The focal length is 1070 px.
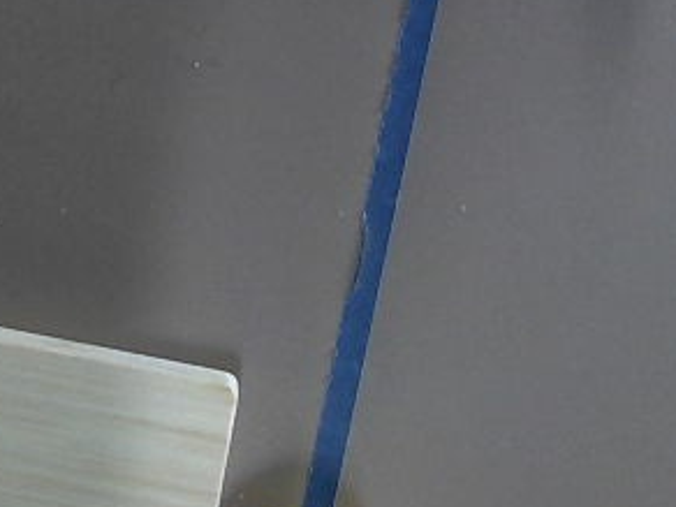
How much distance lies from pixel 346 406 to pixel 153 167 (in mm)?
102

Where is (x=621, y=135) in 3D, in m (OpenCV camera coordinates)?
(0.092, -0.039, 0.358)

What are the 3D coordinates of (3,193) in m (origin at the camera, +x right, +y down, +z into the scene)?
(-0.112, -0.020, 0.350)

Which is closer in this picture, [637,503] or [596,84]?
[596,84]

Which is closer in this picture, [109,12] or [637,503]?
[109,12]

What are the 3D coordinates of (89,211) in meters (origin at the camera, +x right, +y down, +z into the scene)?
(-0.083, -0.014, 0.352)

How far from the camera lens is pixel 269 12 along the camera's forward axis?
0.345 metres

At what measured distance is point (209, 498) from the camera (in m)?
0.357

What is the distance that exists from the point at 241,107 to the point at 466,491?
0.149 m

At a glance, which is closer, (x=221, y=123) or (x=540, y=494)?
(x=221, y=123)

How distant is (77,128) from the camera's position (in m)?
0.348

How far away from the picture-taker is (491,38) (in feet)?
1.150

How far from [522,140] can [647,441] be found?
0.109 metres

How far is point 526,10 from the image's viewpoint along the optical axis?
350mm

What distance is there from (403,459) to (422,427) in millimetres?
13

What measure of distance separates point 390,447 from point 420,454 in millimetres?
10

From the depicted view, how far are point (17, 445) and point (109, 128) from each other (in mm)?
108

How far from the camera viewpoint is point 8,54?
0.343 metres

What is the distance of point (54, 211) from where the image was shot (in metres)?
0.352

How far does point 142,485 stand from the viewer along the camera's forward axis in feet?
1.164

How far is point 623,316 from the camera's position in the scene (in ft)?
1.207
